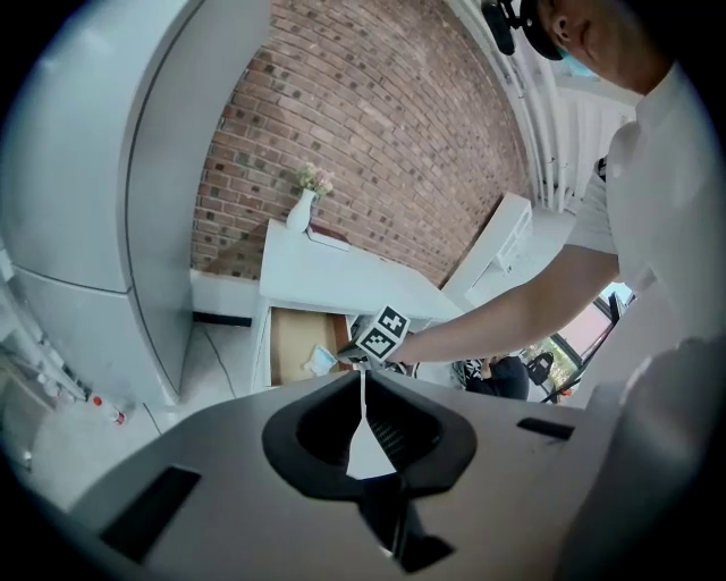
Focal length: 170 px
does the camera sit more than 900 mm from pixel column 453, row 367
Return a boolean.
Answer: true
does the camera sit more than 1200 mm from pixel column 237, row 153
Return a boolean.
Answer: false
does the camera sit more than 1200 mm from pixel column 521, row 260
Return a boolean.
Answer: true
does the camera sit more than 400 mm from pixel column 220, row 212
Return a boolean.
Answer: true
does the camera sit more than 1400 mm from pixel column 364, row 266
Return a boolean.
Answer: false
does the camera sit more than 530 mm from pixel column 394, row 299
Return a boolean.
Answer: true
